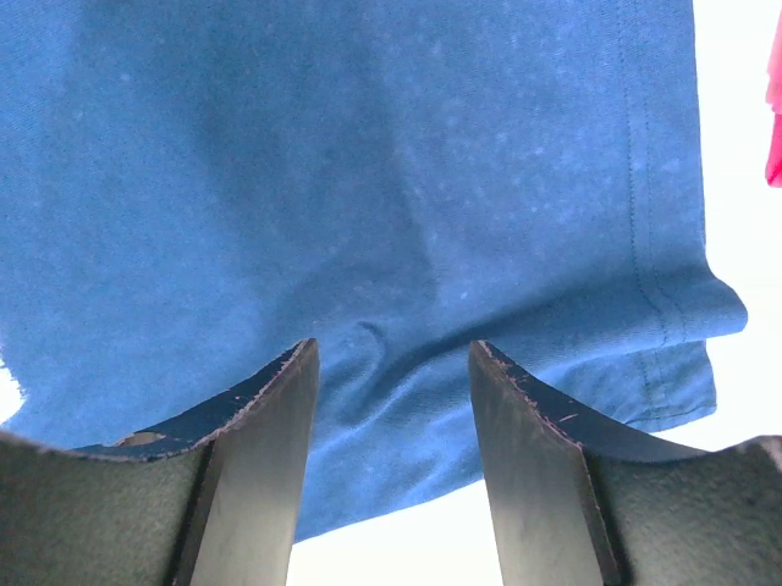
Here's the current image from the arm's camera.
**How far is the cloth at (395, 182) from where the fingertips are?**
0.056 metres in a straight line.

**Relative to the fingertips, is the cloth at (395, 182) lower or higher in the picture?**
The cloth at (395, 182) is higher in the picture.

